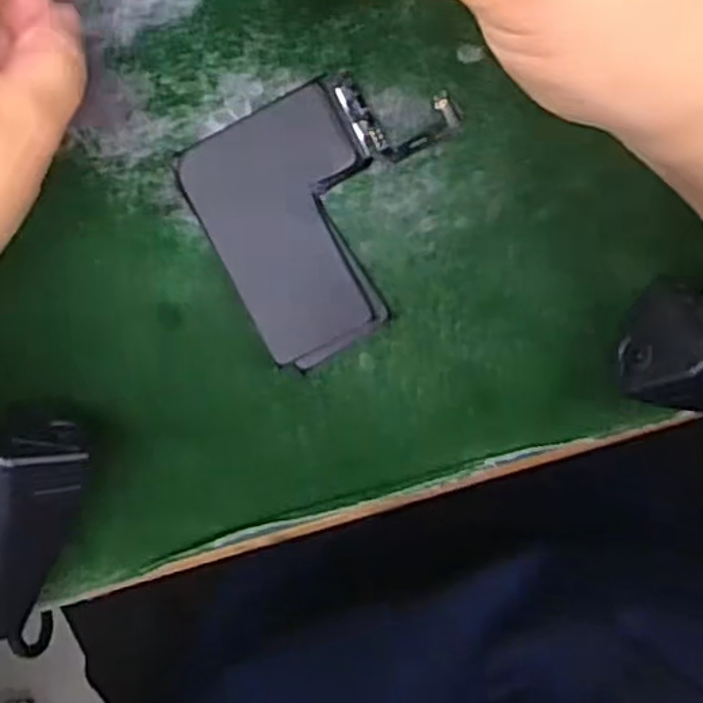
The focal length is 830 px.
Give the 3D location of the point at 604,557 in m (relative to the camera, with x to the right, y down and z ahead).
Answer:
(0.085, 0.069, 0.282)

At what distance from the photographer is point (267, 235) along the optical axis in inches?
10.36

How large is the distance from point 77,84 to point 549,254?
154 millimetres

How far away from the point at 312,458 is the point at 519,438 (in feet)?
0.228

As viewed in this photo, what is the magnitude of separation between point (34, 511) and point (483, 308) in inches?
6.04

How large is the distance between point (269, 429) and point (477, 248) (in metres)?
0.092

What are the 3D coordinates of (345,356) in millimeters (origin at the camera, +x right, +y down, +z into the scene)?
(-2, 2, 276)

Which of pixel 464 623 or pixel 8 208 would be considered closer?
pixel 8 208

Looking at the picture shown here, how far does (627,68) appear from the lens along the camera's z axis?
0.159 meters

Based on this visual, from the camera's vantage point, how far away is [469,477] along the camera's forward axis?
0.910 ft

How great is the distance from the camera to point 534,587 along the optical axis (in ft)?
0.923

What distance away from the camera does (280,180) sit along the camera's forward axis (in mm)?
262

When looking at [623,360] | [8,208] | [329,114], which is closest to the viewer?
[8,208]

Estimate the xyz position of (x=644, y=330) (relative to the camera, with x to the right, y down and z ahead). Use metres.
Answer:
(0.082, -0.006, 0.234)

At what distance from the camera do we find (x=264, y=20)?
0.876 feet

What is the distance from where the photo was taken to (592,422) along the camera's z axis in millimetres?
279

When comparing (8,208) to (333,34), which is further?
(333,34)

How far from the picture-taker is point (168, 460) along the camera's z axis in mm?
282

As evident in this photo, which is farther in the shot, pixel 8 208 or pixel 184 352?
pixel 184 352

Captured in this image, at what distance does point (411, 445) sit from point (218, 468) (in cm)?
6.6

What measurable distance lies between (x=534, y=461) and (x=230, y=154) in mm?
142

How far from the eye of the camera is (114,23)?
266mm

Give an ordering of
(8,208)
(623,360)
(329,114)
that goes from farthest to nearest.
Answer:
(329,114), (623,360), (8,208)
